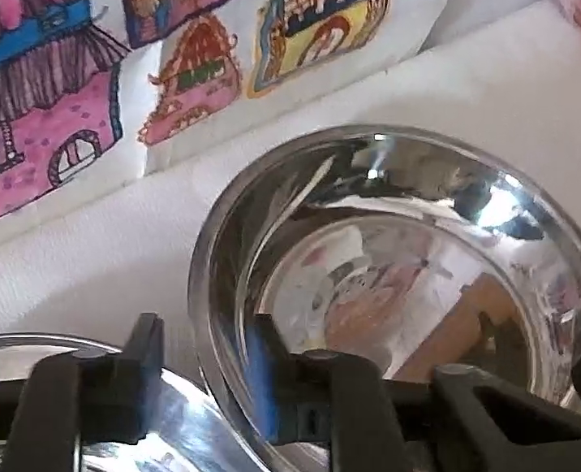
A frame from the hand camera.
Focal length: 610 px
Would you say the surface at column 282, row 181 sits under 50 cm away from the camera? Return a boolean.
true
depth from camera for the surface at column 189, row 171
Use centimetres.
Estimated at 25.6 cm.
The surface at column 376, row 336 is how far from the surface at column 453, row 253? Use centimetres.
About 5.1 cm.
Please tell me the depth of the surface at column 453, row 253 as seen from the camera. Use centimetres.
It's 23.9 cm away.
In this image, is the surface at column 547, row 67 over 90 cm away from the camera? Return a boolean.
false
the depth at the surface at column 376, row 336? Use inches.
8.4 in from the camera.
